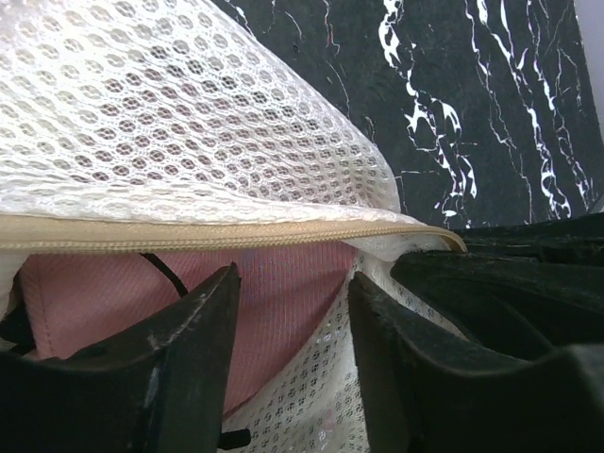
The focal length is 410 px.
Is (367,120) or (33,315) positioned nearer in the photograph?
(33,315)

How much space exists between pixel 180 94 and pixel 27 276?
75 millimetres

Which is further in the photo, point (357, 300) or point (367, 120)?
point (367, 120)

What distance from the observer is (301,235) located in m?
0.103

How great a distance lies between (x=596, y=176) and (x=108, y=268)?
495 mm

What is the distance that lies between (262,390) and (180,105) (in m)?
0.110

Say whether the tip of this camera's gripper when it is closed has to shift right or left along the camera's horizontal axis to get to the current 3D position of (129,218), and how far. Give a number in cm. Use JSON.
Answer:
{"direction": "left", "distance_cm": 3.4}

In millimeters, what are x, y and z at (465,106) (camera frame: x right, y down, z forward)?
(121, -89, 303)

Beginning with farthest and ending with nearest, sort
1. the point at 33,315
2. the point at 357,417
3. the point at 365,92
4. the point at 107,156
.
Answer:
the point at 365,92
the point at 357,417
the point at 33,315
the point at 107,156

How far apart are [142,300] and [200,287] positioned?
2.7 centimetres

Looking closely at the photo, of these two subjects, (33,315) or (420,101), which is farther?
(420,101)

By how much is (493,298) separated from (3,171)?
0.432ft

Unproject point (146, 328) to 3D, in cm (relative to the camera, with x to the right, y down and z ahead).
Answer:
(-3.5, 2.3, 9.1)

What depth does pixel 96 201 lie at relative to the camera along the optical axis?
0.090 m

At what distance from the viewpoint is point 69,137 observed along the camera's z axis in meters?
0.102

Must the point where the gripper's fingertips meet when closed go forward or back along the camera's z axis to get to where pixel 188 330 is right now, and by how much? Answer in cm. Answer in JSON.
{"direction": "back", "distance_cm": 5.9}

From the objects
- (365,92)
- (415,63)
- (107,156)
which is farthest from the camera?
(415,63)

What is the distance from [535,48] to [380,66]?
0.190 m

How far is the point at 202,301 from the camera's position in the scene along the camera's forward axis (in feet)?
0.363

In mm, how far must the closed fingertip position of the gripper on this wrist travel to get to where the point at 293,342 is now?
27

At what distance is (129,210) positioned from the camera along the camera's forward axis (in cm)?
9.1

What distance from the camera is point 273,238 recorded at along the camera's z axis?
0.327 ft

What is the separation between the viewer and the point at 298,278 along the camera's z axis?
155 millimetres

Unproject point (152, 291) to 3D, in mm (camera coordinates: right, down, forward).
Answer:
(-52, 22, 140)

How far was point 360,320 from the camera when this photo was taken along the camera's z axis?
11.8 centimetres

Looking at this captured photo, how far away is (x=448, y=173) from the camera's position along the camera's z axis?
0.297m

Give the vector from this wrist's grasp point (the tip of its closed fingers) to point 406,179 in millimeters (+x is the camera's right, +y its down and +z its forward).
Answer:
(73, -51, 124)
